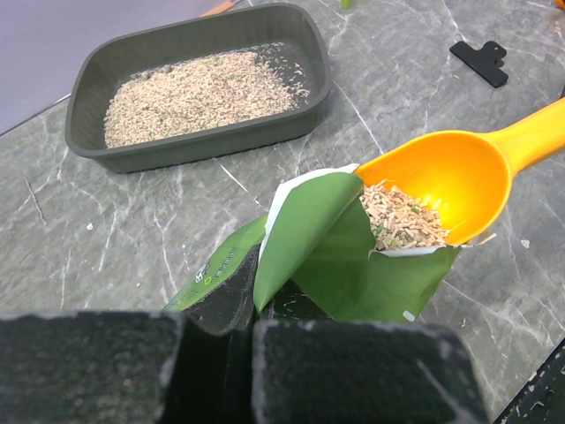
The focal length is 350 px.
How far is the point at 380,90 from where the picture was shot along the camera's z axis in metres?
0.494

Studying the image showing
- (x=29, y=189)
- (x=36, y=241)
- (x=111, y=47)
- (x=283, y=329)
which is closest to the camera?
(x=283, y=329)

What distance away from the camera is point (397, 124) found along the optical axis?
1.502 ft

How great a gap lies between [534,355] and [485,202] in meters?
0.220

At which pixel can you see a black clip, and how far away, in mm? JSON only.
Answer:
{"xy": [481, 62], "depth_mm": 487}

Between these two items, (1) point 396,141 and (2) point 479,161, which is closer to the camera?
(2) point 479,161

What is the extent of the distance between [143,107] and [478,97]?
1.577ft

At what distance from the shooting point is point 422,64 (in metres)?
0.512

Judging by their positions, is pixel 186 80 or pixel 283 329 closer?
pixel 283 329

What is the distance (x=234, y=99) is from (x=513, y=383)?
465 millimetres

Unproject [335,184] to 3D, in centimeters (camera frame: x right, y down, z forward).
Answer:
(1.6, -0.9, 10.4)

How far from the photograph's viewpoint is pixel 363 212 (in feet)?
0.427

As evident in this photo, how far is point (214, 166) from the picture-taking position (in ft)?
1.514

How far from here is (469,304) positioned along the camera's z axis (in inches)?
12.98

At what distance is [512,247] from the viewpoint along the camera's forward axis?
1.155 ft

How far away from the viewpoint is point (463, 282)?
1.120 ft

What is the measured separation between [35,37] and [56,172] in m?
0.232

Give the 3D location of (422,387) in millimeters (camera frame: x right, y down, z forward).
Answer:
(12, 15, 30)
